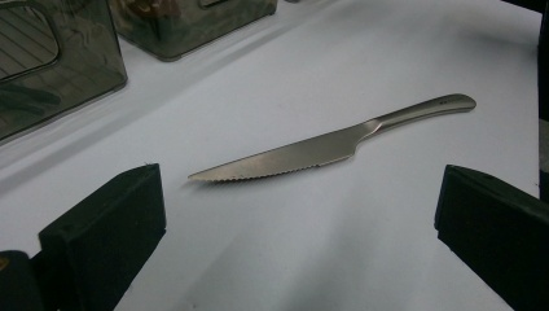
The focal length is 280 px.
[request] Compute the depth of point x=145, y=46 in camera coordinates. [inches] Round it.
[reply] ~8 in
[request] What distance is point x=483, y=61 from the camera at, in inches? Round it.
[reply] ~12 in
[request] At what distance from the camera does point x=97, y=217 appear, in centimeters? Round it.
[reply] ~6 cm
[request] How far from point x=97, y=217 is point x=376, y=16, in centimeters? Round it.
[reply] ~36 cm
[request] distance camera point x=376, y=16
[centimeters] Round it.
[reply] ~33 cm
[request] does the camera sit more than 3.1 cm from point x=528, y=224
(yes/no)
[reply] yes
